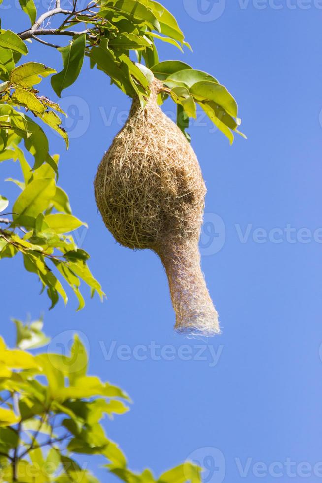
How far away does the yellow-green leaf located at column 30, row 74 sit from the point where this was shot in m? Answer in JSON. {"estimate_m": 1.37}
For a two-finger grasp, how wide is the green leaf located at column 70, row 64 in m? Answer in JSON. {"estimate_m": 0.03}
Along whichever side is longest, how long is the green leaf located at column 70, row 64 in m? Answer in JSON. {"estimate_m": 0.10}
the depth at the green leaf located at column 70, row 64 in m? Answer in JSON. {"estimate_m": 1.43}
